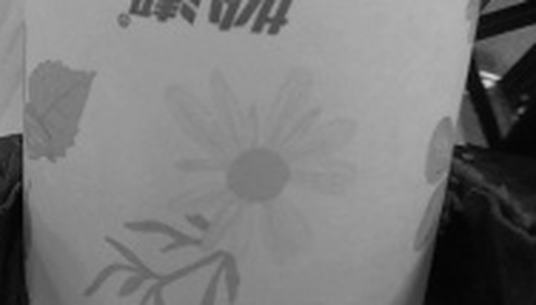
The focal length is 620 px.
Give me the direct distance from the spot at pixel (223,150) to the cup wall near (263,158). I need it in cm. 0.4 cm
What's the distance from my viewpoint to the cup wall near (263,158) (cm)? 6.7 cm
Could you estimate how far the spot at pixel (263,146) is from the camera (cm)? 6.6 cm
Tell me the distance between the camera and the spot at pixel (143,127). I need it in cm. 6.5 cm
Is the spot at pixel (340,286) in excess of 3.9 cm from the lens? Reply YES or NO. YES
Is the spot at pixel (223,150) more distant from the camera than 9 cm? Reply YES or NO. NO
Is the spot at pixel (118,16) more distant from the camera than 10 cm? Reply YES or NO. NO
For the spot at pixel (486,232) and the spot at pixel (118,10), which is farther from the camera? The spot at pixel (486,232)
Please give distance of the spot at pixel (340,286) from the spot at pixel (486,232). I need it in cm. 2.4 cm
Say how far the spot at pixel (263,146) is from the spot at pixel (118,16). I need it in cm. 2.0 cm
